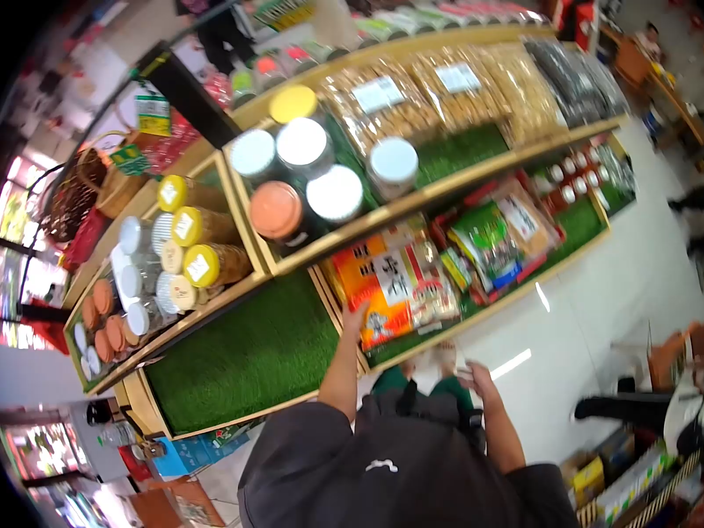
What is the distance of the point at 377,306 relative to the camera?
0.794 m

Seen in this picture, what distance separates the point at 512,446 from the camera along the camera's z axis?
359 mm

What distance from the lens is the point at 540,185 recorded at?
29.85 inches

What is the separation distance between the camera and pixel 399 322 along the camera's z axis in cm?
78.7

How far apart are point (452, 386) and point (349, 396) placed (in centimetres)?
49.1

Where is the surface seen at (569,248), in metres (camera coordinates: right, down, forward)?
(0.855, -0.073, 0.817)

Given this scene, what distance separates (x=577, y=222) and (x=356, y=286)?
0.934m

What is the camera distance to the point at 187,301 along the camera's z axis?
0.424m

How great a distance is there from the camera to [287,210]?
0.437 metres

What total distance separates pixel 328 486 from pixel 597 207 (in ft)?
4.373

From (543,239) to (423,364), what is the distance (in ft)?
3.280

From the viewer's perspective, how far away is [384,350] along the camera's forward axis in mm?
868

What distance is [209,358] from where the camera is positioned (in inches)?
37.70

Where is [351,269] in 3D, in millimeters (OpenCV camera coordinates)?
(-3, 17, 815)

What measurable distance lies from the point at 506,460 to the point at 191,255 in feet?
2.193

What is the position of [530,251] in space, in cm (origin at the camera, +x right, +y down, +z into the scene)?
(56.3, -4.5, 72.6)

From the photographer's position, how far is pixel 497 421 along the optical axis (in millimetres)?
430
